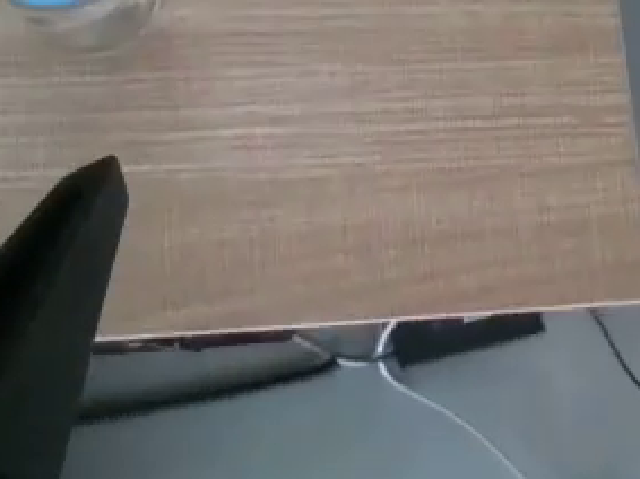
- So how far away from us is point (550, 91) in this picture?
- Close to 12.1 in.
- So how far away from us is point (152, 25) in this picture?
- Close to 11.9 in.
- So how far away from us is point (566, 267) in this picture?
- Close to 11.7 in.
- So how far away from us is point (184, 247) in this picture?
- Close to 11.5 in.
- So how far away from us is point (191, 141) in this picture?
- Close to 11.7 in.
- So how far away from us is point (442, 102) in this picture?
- Close to 12.0 in.
